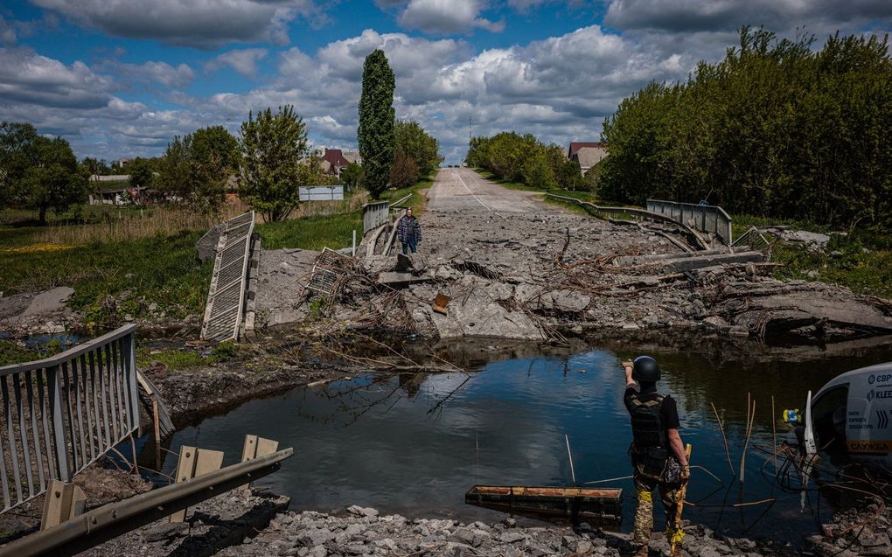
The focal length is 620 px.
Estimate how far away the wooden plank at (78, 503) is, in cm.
421.9
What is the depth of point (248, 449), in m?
6.254
